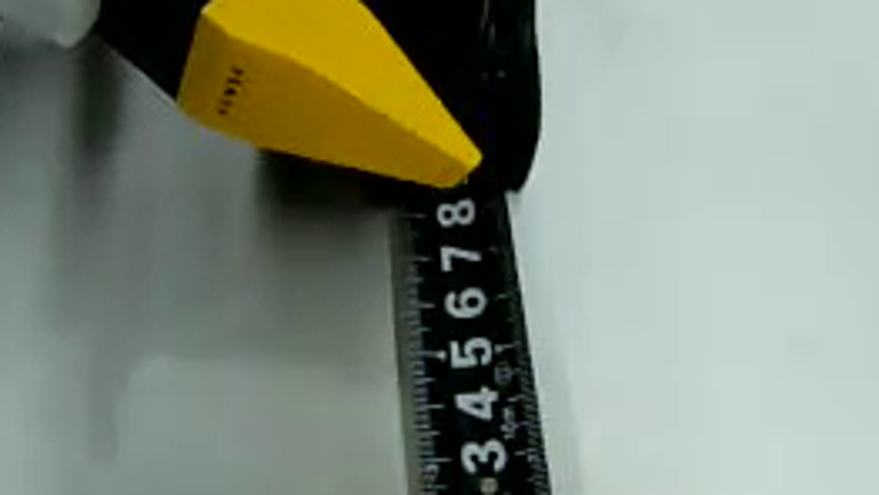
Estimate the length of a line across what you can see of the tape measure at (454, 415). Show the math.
Real size ≈ 2.1 cm
Edge pixels: (408, 419), (535, 409)
Size in pixels = √((535 - 408)² + (419 - 409)²) = 127 px
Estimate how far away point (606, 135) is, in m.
0.16
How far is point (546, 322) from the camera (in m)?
0.15
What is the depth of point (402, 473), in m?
0.13
